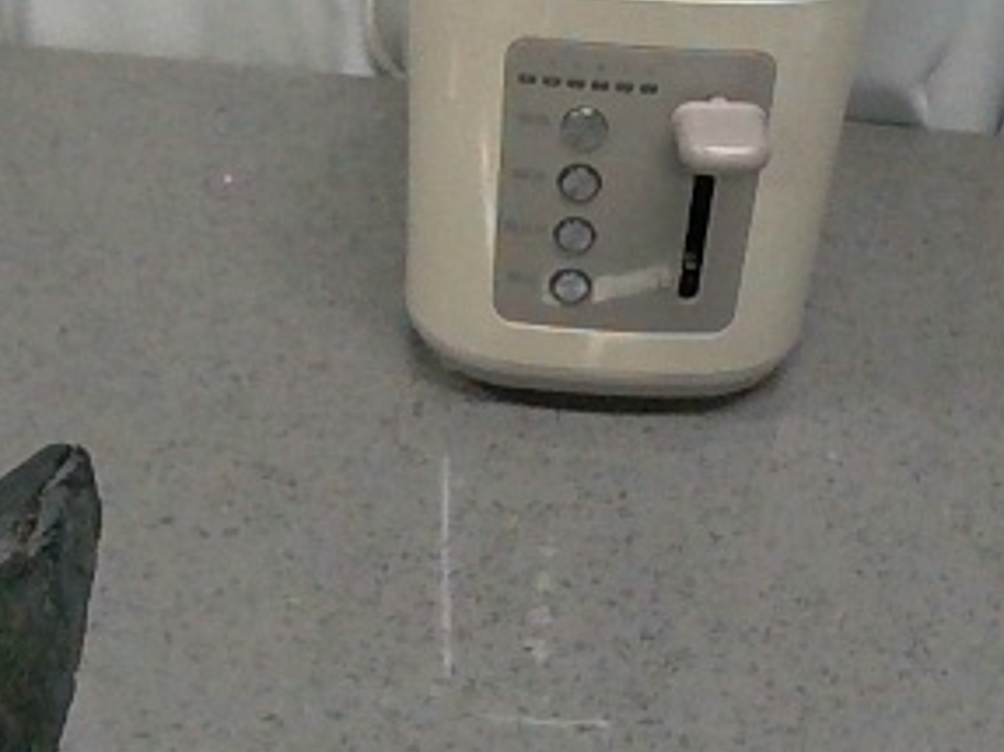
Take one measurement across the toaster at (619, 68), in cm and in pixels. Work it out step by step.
Real size ≈ 14.1 cm
Edge pixels: (410, 63), (850, 74)
Apparent size = √((850 - 410)² + (74 - 63)²) = 440 px
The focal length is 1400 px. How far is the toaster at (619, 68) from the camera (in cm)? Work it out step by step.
Depth = focal length · real size / apparent size = 1400 · 14.1 / 440 = 44.9 cm
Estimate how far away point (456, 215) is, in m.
0.47
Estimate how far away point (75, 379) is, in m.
0.52
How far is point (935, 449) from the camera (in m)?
0.51
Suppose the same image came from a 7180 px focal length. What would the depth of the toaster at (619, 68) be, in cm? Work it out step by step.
Depth = focal length · real size / apparent size = 7180 · 14.1 / 440 = 230.1 cm
